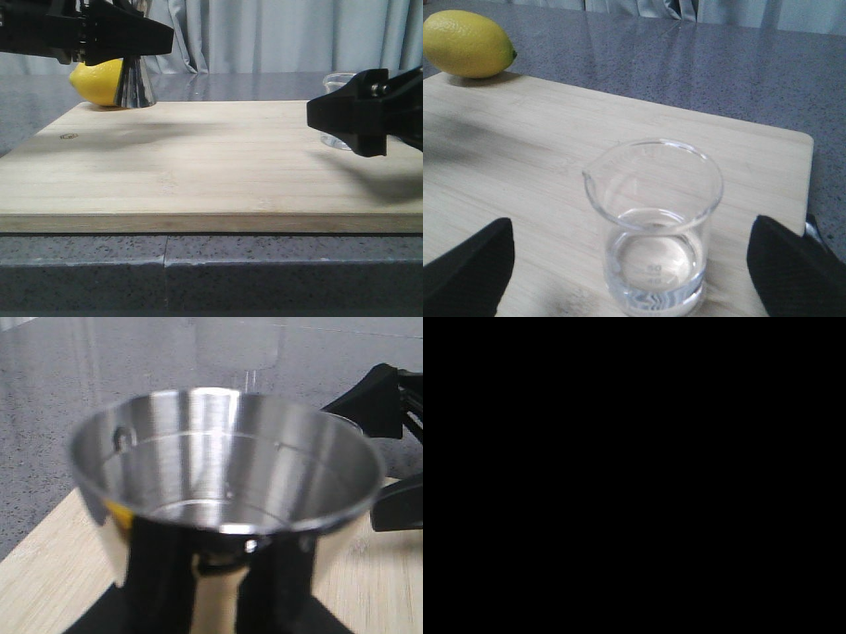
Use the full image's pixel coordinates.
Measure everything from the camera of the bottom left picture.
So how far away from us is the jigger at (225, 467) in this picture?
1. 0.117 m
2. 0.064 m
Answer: 1
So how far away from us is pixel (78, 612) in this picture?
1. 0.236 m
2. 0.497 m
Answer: 1
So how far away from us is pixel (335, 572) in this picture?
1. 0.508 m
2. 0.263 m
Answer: 2
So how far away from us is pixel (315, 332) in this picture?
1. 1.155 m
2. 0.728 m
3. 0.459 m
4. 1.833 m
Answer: 2
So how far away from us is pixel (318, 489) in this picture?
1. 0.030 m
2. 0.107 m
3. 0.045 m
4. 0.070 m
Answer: 2
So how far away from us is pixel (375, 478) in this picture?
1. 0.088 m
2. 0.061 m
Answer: 1
